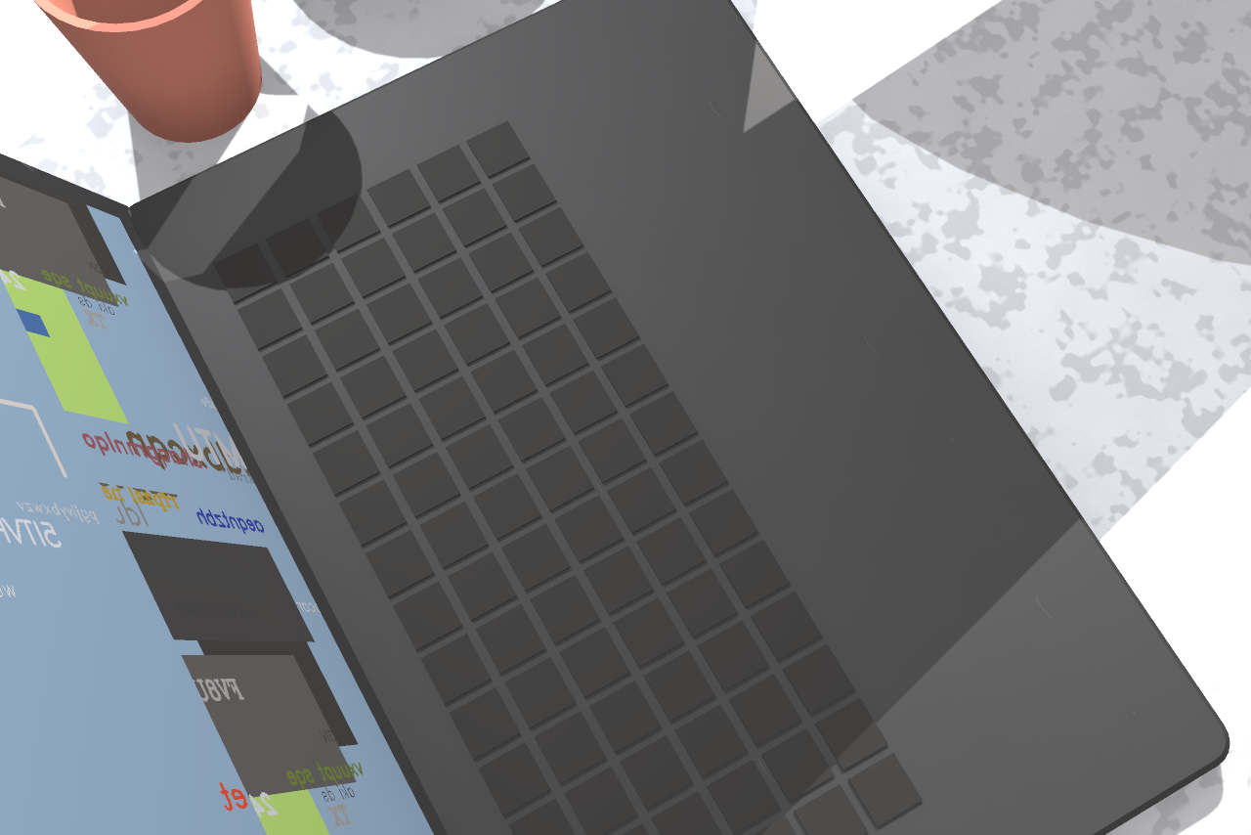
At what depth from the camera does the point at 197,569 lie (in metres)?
0.454

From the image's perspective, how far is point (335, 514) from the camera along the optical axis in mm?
523

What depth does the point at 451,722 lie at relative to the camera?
501 mm

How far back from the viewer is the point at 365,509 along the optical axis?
0.522 meters

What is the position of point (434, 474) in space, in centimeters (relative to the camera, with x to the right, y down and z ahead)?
(-6.1, 1.8, 52.6)

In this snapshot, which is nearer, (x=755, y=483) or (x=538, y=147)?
(x=755, y=483)

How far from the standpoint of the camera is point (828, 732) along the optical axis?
0.499m

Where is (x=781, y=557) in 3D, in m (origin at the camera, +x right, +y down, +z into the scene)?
(0.049, 0.044, 0.519)

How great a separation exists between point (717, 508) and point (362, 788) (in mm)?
141

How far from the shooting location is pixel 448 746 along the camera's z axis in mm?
499

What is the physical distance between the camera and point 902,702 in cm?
50.4

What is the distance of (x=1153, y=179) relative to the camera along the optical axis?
0.577 meters

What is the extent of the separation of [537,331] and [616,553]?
8.0cm

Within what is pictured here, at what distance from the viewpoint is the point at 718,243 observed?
21.86 inches

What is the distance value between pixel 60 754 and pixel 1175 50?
448 millimetres

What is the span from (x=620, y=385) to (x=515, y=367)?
0.114 feet

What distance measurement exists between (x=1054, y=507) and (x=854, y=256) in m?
0.106

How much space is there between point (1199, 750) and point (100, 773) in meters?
0.319

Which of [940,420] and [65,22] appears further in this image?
[940,420]

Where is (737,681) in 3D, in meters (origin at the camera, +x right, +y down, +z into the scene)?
(0.034, 0.081, 0.504)
